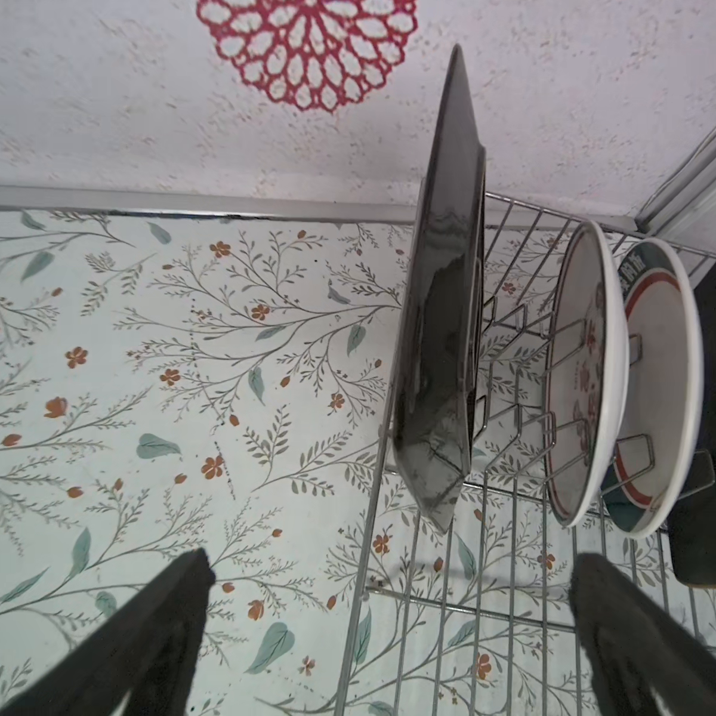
If the image is split into two equal columns numbered 0 and 1 from the right, which holds the flowered plate located at (586, 383), column 0 or column 1?
Answer: Column 0.
Sharing only one half of the picture, left or right, which half would mostly leave out the flowered plate located at (586, 383)?
Answer: Left.
